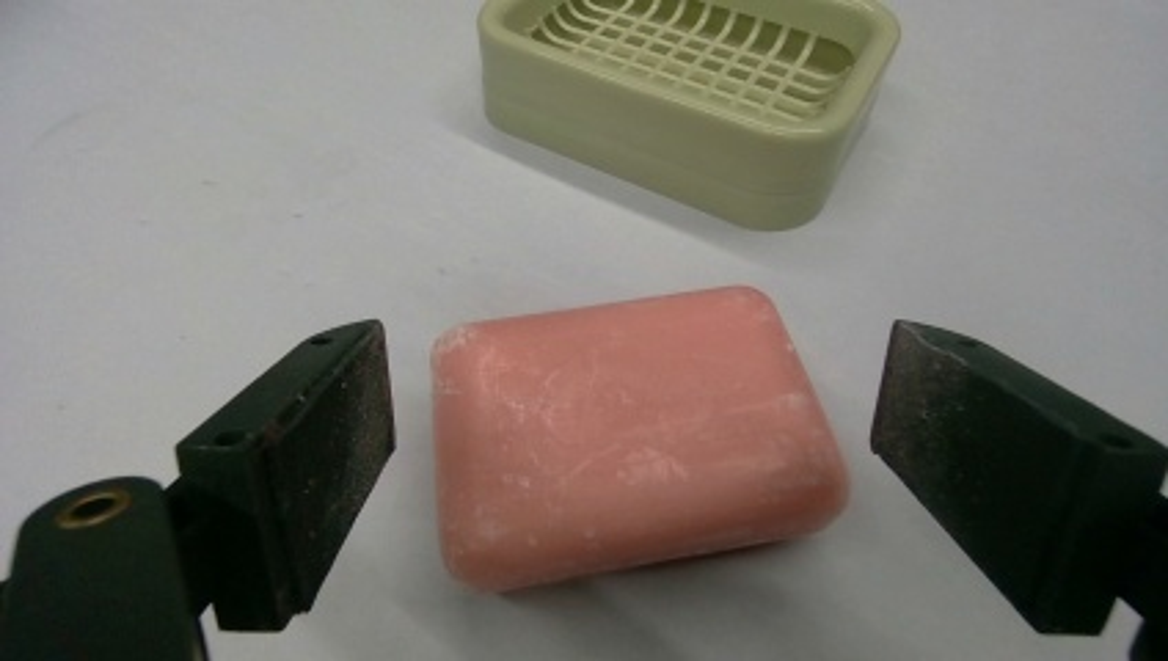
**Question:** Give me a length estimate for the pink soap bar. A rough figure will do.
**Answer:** 74mm

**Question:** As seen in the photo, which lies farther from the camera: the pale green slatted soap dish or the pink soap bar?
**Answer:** the pale green slatted soap dish

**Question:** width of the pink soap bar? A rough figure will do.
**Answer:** 52mm

